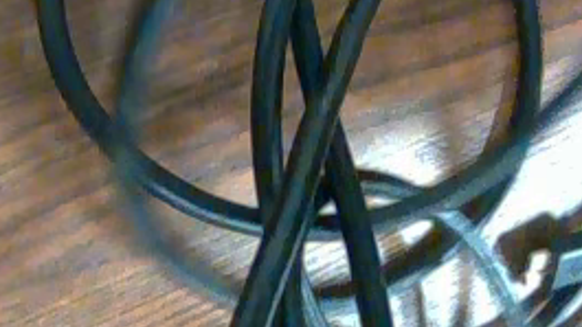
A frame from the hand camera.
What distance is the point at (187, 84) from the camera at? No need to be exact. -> It's 16 cm away.
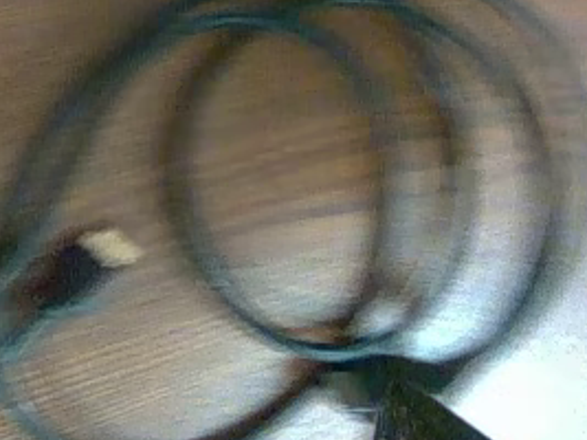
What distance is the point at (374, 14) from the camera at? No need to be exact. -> It's 27 cm away.
